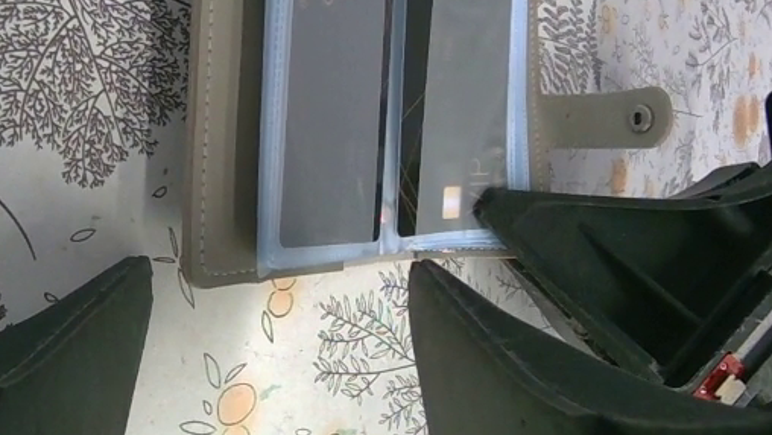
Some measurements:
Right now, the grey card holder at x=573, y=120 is 142 mm from the gripper tips.
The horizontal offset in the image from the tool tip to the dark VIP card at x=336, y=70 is 14 mm right.
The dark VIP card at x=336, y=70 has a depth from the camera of 168 mm.
